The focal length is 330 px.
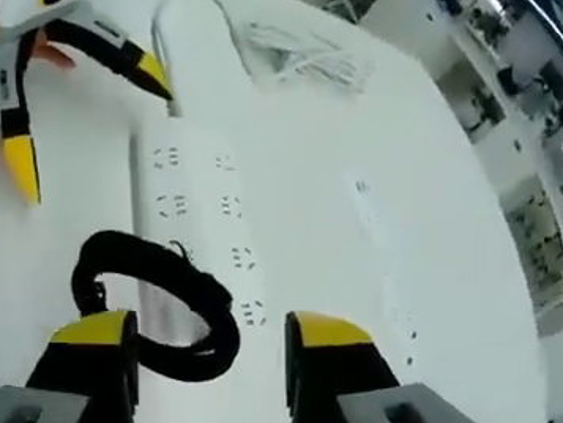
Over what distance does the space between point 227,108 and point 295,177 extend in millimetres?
113

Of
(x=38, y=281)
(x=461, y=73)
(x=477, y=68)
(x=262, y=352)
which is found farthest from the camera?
(x=461, y=73)

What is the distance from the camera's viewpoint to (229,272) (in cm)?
24.7

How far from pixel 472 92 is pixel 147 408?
3.186 metres

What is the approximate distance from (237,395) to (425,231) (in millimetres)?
370

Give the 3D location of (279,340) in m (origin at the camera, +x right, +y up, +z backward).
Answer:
(0.002, -0.113, -0.280)

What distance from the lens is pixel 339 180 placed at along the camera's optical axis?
1.375ft

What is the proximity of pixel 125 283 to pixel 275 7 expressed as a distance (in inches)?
22.89

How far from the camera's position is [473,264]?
0.538 m

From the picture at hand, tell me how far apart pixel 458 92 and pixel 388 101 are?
2.499 m

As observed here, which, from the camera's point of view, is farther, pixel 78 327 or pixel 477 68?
pixel 477 68

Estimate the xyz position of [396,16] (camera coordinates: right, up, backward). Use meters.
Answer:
(1.064, 1.582, -2.374)

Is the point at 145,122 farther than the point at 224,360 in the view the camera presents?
Yes

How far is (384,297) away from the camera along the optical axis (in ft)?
1.220

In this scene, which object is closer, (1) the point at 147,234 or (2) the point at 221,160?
(1) the point at 147,234

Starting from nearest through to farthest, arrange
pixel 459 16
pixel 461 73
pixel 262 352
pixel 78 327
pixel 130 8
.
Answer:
pixel 78 327 < pixel 262 352 < pixel 130 8 < pixel 461 73 < pixel 459 16

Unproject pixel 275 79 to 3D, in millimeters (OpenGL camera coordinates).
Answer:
(-5, 184, -445)

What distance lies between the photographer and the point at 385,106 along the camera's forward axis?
604mm

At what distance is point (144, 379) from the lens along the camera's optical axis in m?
0.206

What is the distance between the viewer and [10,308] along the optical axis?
171 mm

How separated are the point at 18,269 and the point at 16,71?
5.88 inches

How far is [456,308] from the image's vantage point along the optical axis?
1.474 feet

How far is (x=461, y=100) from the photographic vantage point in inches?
102.67
